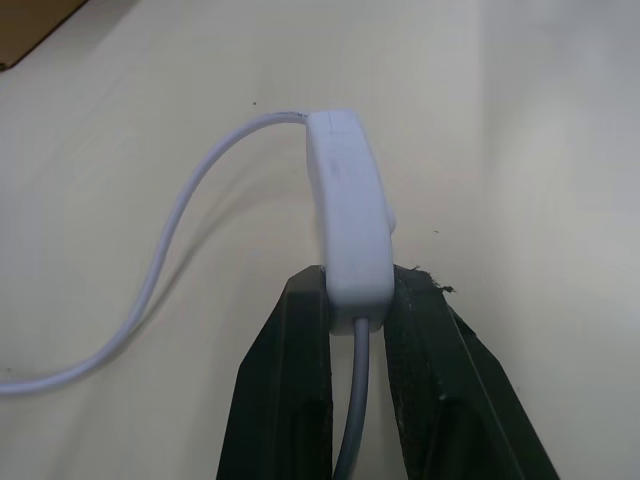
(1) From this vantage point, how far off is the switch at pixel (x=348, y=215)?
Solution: 8.5 cm
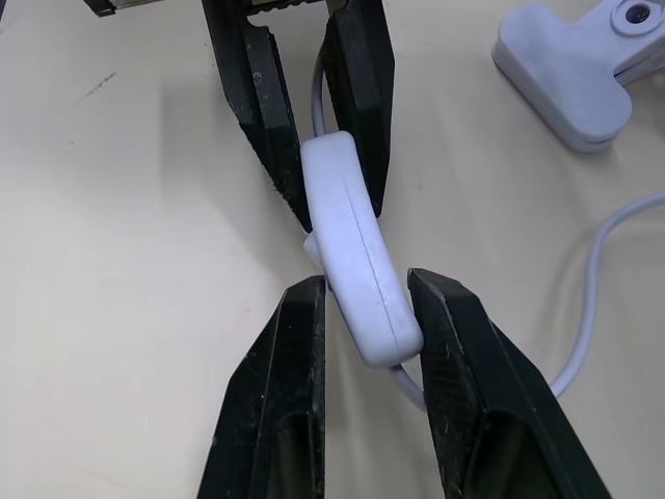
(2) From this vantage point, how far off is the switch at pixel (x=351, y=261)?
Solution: 9.1 cm
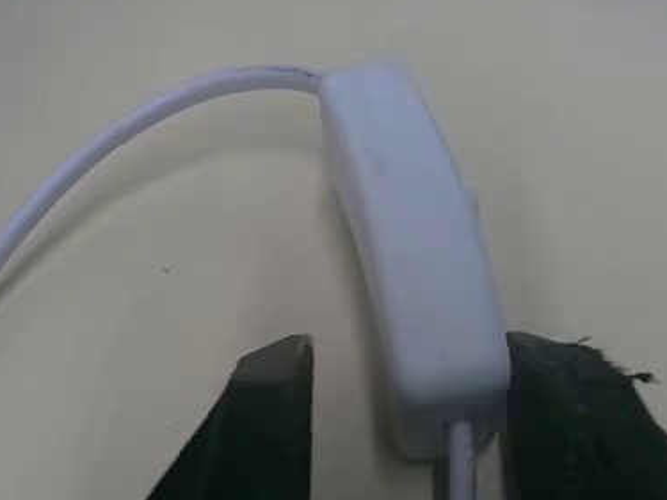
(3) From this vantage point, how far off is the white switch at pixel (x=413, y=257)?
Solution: 9.2 cm
